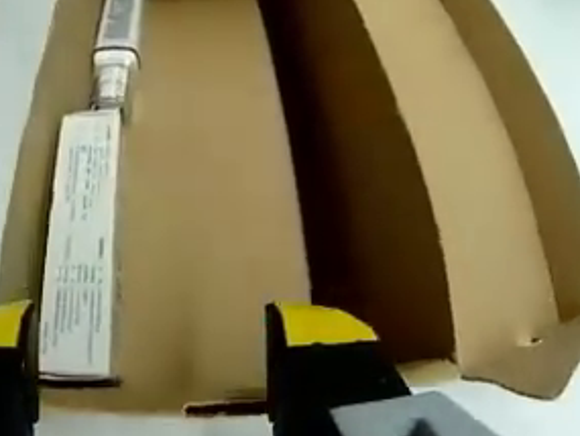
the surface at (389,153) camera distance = 184 mm
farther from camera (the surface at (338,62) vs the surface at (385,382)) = the surface at (338,62)
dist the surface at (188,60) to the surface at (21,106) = 122 mm
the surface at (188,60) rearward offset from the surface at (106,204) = 113 mm
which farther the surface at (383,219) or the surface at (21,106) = the surface at (21,106)
